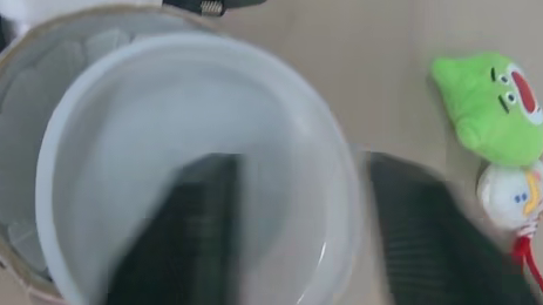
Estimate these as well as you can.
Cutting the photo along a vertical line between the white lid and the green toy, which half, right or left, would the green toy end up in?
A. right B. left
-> A
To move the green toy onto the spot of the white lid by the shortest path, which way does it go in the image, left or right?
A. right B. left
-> B
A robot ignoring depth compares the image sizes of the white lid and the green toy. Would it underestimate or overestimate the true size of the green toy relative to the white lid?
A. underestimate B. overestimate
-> A
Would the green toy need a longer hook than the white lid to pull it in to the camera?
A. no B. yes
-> B
